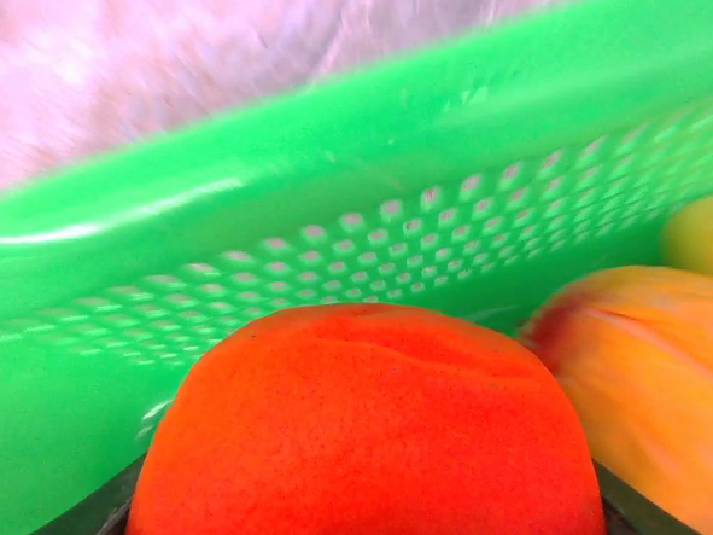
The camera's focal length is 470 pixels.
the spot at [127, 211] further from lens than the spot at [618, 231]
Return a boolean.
False

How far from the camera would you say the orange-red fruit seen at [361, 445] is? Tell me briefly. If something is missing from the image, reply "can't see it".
Depth: 61 mm.

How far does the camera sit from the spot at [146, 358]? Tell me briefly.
It's about 128 mm away.

